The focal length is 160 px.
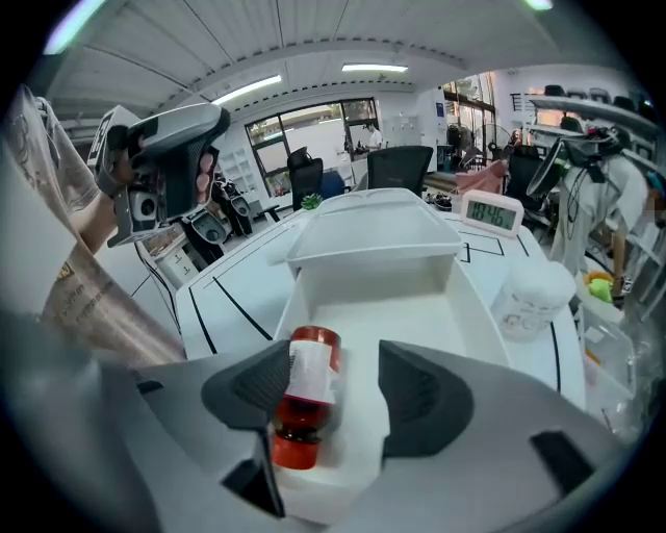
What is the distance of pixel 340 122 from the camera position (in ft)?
10.750

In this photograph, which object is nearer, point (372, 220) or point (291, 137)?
point (372, 220)

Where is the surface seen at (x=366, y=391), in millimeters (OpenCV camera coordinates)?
(29, 109, 111)

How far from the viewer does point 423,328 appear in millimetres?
144

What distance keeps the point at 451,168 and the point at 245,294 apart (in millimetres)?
5736

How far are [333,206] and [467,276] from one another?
9.84 inches

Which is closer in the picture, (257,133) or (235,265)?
(235,265)

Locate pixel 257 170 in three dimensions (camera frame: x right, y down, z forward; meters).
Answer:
(-2.043, -2.557, 3.693)

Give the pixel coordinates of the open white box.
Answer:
(369,274)

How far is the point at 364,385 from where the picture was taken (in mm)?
115

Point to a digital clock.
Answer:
(489,213)

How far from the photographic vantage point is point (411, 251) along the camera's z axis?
0.450 ft

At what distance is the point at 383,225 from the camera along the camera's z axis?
0.695 ft

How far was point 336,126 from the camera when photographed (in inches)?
131.28

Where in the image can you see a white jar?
(531,296)

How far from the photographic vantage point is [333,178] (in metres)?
2.023

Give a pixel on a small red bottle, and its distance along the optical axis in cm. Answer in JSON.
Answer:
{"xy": [305, 401], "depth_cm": 8.7}

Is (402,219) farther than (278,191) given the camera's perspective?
No

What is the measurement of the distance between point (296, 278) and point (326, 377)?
0.111m

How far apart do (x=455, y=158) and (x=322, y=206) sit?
5.655 metres

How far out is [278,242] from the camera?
1.444 feet
